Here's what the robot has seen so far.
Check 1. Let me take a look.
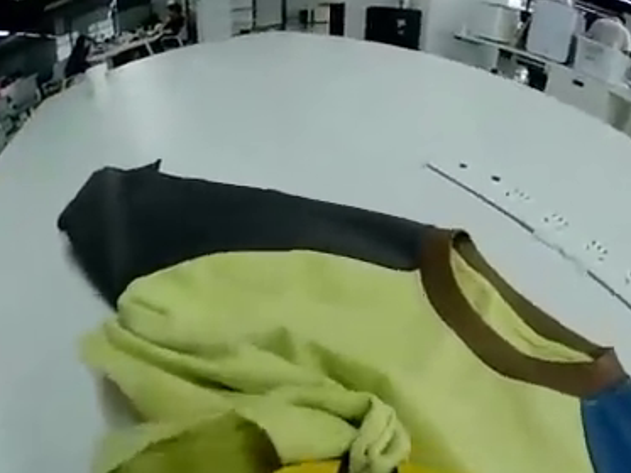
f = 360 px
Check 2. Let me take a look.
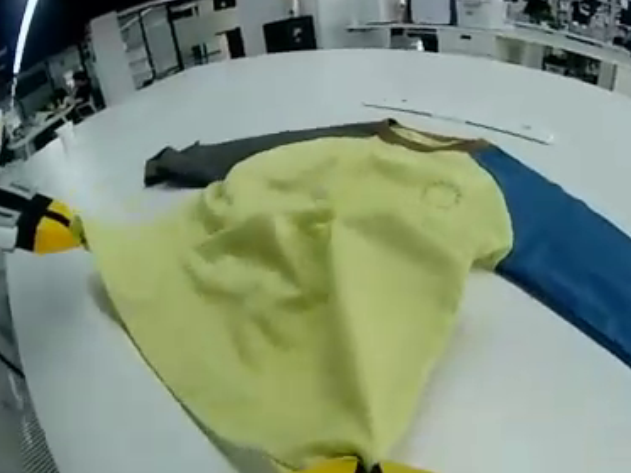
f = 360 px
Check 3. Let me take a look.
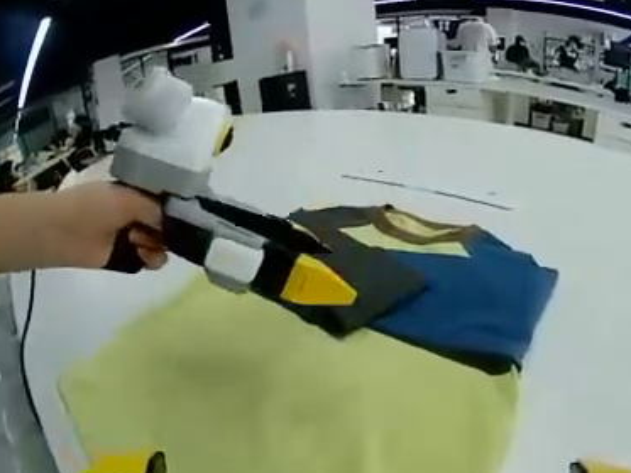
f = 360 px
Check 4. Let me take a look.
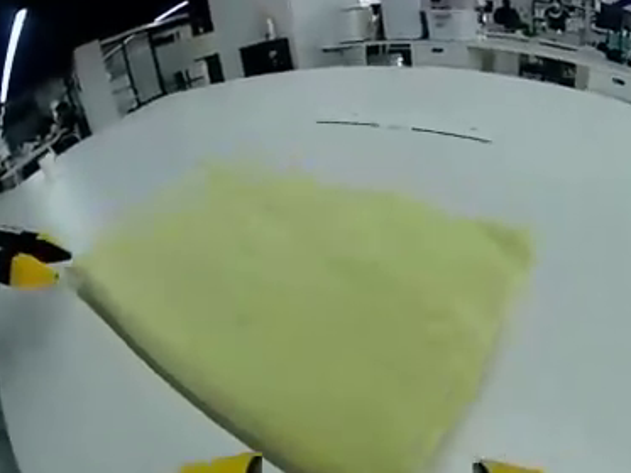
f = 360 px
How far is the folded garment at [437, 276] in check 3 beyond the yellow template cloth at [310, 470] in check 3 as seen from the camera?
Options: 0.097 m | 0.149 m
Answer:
0.149 m
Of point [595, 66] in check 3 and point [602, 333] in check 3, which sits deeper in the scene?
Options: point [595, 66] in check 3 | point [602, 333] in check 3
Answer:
point [595, 66] in check 3
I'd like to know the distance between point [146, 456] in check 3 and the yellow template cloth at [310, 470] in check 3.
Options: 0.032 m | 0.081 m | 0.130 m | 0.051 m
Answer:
0.130 m
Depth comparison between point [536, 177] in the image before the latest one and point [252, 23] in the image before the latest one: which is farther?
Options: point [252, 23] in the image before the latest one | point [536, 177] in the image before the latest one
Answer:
point [252, 23] in the image before the latest one
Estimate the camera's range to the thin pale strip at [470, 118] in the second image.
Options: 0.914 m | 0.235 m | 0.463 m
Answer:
0.463 m
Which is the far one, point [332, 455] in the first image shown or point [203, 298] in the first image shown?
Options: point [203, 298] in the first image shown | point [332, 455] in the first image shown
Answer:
point [203, 298] in the first image shown
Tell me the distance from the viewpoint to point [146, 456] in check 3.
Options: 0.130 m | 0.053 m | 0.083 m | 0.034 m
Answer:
0.083 m
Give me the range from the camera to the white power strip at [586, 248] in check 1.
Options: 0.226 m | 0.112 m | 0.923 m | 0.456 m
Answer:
0.226 m
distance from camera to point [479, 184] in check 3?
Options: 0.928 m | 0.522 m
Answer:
0.522 m
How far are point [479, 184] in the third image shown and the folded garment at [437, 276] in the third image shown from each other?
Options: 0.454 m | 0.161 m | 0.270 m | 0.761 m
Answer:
0.270 m
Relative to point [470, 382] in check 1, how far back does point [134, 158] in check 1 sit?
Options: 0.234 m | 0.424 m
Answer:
0.234 m
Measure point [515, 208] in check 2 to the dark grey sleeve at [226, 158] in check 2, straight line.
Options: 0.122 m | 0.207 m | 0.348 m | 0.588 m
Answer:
0.348 m
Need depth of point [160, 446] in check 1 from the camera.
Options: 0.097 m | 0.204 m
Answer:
0.097 m
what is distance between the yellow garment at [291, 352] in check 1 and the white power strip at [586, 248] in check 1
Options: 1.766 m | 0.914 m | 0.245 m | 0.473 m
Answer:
0.245 m
